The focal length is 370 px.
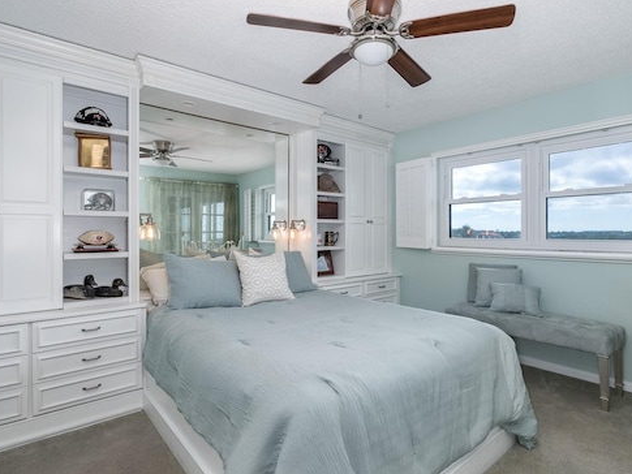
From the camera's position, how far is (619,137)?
2918 millimetres

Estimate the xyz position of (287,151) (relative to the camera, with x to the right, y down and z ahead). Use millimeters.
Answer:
(-300, -895, 3865)

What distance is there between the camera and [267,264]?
2.92m

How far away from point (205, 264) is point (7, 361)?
1.23 meters

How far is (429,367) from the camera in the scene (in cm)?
163

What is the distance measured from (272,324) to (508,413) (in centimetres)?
134

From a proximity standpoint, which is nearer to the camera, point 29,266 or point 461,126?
point 29,266

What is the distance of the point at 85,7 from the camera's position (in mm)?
1984

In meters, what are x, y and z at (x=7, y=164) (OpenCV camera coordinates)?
(-1.84, -0.43, 2.21)

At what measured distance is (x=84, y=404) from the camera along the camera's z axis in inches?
93.5

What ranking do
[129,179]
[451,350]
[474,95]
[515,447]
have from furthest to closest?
[474,95] > [129,179] > [515,447] > [451,350]

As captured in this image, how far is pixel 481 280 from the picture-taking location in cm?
344

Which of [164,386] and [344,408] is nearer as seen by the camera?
[344,408]

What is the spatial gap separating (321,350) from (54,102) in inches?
89.5

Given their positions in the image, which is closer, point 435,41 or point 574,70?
point 435,41

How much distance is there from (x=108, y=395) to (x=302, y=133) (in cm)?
277

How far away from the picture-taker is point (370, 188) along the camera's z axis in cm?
432

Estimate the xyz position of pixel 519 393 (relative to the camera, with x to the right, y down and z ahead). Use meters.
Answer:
(1.11, 0.86, 2.03)

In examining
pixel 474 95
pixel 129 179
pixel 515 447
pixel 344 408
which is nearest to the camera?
pixel 344 408

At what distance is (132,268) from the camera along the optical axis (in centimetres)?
265

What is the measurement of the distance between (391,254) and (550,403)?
7.43ft

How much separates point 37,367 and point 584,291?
13.1 ft

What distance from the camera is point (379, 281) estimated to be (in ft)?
14.1
